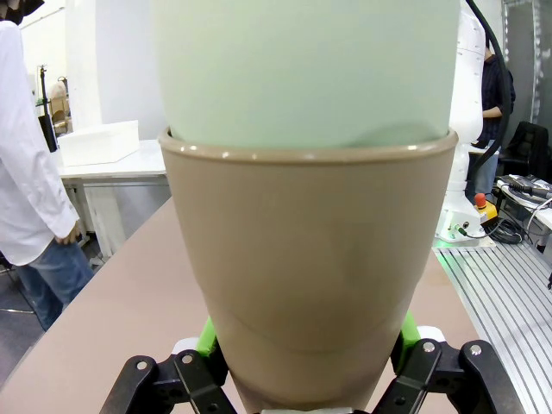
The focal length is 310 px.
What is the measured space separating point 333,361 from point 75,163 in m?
1.527

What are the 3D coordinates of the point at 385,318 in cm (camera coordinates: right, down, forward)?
(2.9, 2.9, 7.8)

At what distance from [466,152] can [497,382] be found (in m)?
0.836

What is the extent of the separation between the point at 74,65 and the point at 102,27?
310 millimetres

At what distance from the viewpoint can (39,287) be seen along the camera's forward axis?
0.950 meters

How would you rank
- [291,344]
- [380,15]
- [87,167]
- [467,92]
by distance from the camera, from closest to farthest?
[380,15] < [291,344] < [467,92] < [87,167]

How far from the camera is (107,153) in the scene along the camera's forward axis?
1.220 metres

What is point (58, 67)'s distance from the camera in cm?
194.1

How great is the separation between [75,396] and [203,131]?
1.210ft

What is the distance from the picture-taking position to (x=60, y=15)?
1.745 meters

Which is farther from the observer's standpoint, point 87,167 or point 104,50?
point 104,50

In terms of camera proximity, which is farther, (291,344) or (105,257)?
(105,257)

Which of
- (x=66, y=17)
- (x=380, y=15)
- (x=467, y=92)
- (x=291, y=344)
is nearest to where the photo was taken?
(x=380, y=15)

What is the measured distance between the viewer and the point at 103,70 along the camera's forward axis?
165.6 centimetres

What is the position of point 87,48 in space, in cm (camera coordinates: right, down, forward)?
(-119.6, -103.4, 153.3)

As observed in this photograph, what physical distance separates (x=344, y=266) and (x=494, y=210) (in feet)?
3.506

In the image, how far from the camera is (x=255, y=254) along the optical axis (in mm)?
64

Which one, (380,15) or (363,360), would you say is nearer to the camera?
(380,15)

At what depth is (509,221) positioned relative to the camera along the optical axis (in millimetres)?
904

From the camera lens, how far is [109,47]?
1642 millimetres

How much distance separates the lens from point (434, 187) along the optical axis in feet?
0.201

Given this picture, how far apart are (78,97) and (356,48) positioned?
2213mm

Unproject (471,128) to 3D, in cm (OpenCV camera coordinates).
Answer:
(47.5, -20.3, 64.3)
